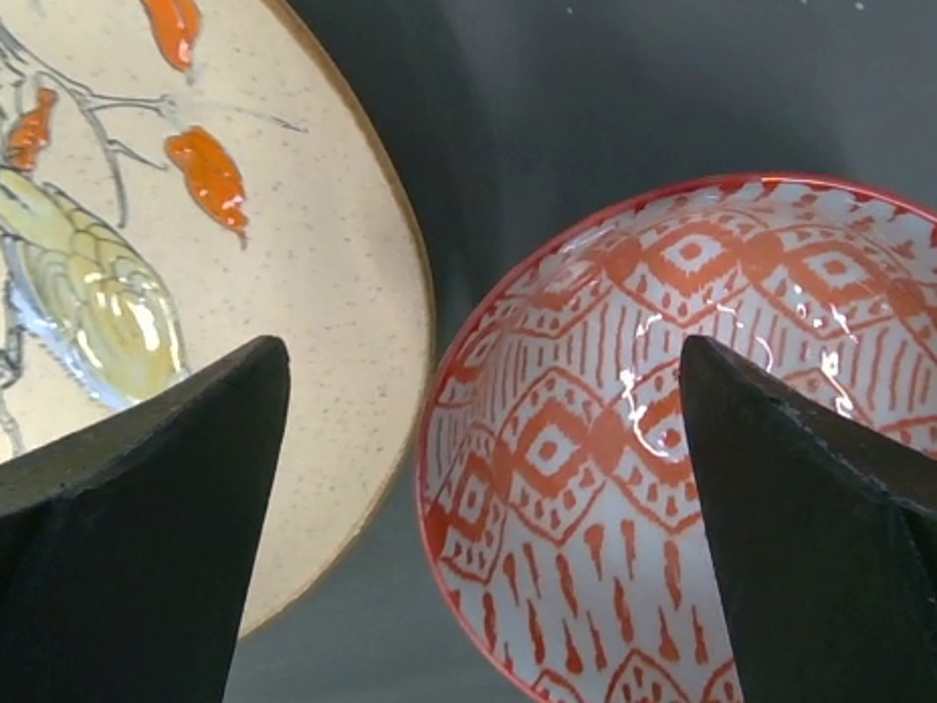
Quick one: lateral offset from the jaws to the peach plate at (97, 158)? Use mm. Answer in a sentence.
Lining my fingers up with the peach plate at (97, 158) takes a sideways move of 89 mm to the left.
What's the camera's distance to the peach plate at (97, 158)? Use mm. Answer in a sentence.
The scene depth at the peach plate at (97, 158) is 181 mm.
